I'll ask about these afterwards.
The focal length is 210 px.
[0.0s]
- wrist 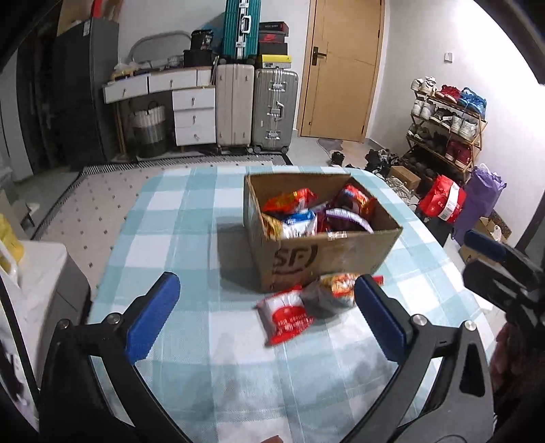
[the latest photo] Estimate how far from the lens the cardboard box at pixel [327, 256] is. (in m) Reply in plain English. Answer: 0.24 meters.
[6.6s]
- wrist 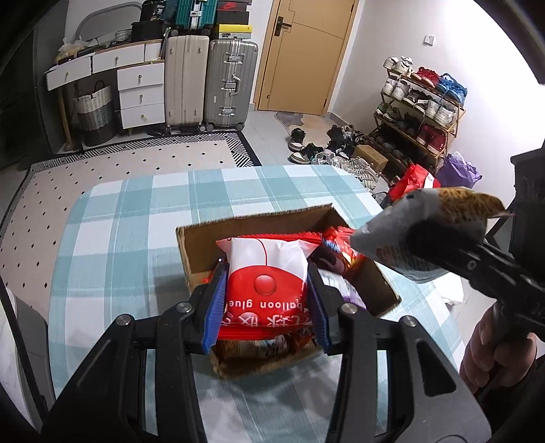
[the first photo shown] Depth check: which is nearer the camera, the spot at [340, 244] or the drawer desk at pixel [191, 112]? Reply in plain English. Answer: The spot at [340, 244], I think.
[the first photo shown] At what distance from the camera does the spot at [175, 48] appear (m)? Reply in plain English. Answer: That's 1.31 meters.
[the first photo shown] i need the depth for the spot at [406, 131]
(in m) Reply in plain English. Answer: 1.70 meters, roughly.
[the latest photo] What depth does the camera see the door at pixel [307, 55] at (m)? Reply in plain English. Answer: 1.67 meters from the camera.
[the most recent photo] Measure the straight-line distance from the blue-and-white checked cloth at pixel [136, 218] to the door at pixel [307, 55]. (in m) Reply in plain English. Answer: About 2.21 meters apart.
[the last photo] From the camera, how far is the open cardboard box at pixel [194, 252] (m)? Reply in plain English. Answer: Its depth is about 0.23 meters.
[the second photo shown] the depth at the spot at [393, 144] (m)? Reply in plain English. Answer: Looks like 1.37 meters.
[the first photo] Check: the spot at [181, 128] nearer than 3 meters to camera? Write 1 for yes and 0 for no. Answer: 1
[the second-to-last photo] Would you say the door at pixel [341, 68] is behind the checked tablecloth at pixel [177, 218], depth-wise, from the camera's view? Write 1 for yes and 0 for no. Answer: 1
